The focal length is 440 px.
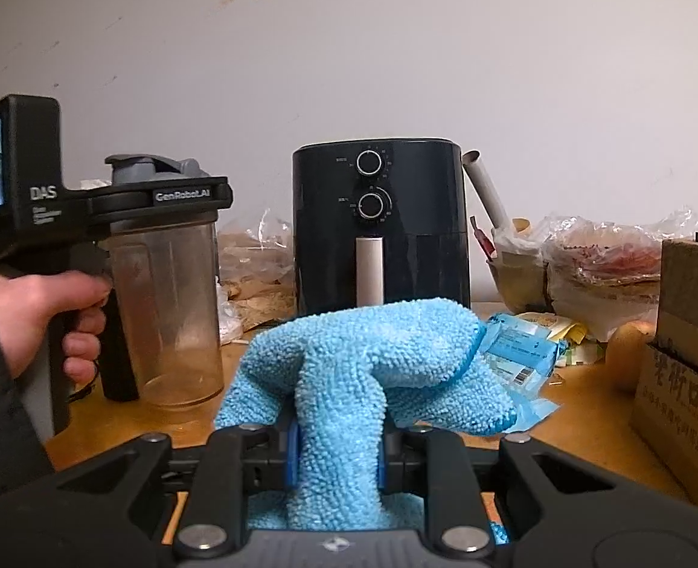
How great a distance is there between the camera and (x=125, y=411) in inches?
16.11

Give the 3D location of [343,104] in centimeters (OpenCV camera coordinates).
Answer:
(-1.0, -42.4, 100.2)

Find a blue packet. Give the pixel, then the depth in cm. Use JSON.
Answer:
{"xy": [524, 356], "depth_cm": 45.7}

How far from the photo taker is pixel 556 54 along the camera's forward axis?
900 mm

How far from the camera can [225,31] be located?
3.325 feet

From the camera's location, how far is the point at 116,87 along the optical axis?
108.2cm

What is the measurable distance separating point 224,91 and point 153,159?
0.866m

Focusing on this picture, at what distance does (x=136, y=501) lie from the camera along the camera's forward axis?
0.063m

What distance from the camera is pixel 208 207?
252mm

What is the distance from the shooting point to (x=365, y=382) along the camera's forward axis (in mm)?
107

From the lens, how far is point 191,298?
0.307 meters

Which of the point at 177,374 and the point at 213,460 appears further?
the point at 177,374

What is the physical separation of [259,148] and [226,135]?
9.7cm

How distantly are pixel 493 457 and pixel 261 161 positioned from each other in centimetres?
104.9

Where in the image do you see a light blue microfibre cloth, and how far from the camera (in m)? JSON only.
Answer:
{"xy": [371, 368], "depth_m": 0.111}

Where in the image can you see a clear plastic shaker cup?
[171, 302]

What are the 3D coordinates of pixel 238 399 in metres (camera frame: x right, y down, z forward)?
(-0.031, 0.033, 0.121)

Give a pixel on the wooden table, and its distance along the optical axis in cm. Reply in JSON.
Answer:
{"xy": [578, 411], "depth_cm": 38.1}

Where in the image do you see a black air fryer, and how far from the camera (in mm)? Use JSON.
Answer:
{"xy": [378, 228], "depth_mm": 580}

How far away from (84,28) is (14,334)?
140.6 centimetres

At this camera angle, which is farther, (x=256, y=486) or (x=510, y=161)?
(x=510, y=161)
